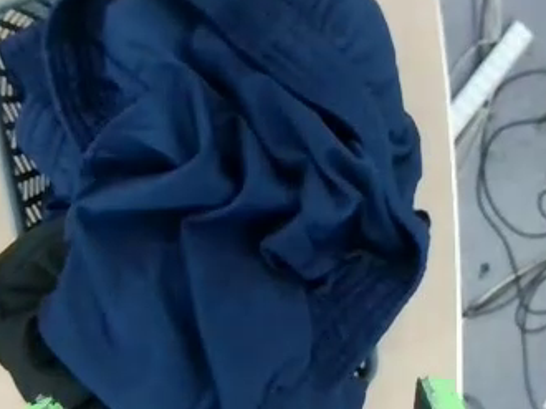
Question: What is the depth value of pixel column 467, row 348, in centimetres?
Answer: 152.9 cm

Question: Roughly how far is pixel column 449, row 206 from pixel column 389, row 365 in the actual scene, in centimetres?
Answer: 15.6 cm

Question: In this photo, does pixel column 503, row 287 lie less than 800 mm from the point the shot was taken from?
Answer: no

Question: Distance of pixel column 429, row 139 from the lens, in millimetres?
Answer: 507 mm

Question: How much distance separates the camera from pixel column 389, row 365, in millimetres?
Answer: 539 mm

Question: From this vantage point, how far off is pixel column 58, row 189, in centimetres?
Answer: 33.1 cm

